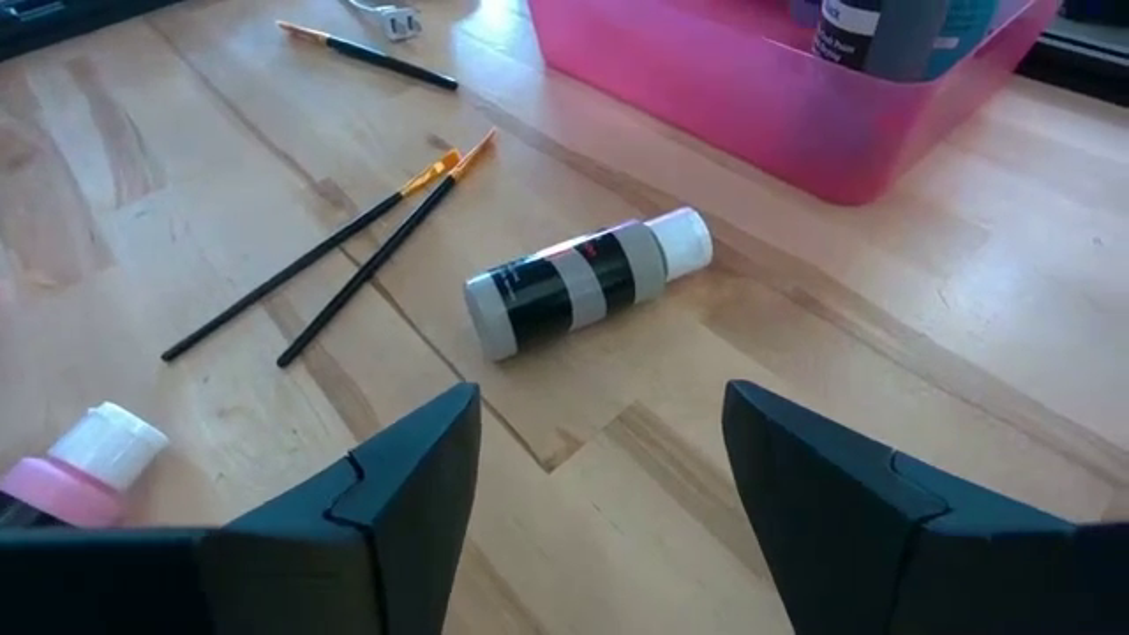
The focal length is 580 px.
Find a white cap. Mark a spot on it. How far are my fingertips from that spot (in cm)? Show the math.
Where the fingertips would meet: at (617, 409), depth ≈ 10.9 cm
White cap: at (112, 443), depth ≈ 19.1 cm
Forward = object depth - fingertip depth = 19.1 - 10.9 = 8.2 cm
Right of the fingertips ≈ -16.1 cm
Down from the fingertips ≈ 2.6 cm
Straight-line distance = sqrt(forward^2 + right^2 + down^2) = sqrt(8.2^2 + (-16.1)^2 + 2.6^2) = 18.3 cm
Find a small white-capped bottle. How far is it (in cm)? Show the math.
Position in the image: (561, 288)
Edges: (473, 323), (707, 229)
Apparent size = sqrt((707 - 473)^2 + (323 - 229)^2) = 252 px
Actual size ≈ 10.1 cm
Depth = focal length * actual size / apparent size = 580 * 10.1 / 252 = 23.2 cm
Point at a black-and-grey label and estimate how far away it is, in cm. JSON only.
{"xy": [852, 34], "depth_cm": 23.8}
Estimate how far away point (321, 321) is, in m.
0.249
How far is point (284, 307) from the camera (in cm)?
25.8
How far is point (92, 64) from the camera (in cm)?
44.1
